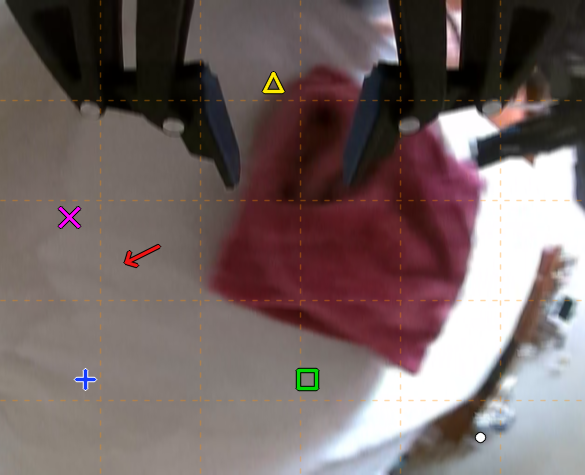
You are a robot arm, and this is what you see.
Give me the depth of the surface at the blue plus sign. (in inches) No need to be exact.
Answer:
8 inches
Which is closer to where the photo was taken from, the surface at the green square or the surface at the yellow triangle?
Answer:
the surface at the yellow triangle
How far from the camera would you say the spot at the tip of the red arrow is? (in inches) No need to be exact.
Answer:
9 inches
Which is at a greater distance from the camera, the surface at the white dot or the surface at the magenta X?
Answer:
the surface at the white dot
